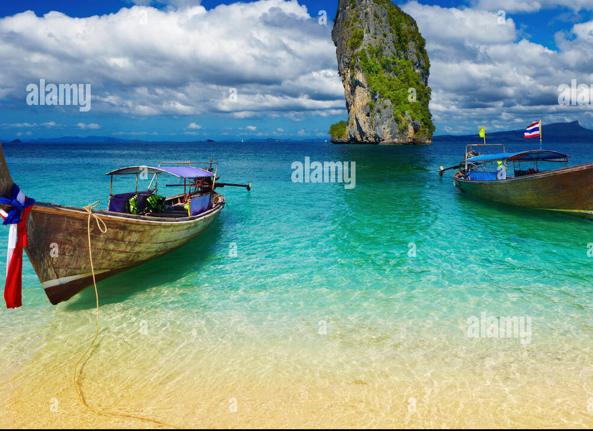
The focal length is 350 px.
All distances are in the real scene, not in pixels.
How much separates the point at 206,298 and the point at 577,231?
14.6m

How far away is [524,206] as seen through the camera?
1715 cm

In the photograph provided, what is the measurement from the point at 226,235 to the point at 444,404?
37.4 feet

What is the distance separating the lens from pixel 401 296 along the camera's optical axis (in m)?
8.50

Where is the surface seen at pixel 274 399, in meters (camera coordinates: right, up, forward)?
(-0.30, -2.61, 5.13)

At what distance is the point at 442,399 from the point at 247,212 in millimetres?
15818

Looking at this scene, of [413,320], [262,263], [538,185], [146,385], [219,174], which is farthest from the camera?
[219,174]

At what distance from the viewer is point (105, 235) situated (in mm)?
8522

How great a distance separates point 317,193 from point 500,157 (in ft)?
40.9

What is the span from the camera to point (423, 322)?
7.22 meters

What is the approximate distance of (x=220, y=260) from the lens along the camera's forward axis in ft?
38.4

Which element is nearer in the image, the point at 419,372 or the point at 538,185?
the point at 419,372

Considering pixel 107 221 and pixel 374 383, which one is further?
pixel 107 221

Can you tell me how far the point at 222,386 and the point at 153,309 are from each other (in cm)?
353

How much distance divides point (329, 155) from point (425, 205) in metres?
54.6

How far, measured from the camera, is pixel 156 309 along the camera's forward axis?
830 centimetres

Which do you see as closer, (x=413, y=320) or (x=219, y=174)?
(x=413, y=320)

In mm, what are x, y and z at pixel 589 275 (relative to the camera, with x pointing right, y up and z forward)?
(8154, -1677, 9189)

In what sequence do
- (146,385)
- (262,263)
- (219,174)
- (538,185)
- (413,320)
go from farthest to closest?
(219,174) > (538,185) > (262,263) > (413,320) > (146,385)

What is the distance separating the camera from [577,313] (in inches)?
283

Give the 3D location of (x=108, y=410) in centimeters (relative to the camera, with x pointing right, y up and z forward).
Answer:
(-252, -262, 506)

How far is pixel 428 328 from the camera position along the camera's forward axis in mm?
6985

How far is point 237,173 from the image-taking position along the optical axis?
43.2 m
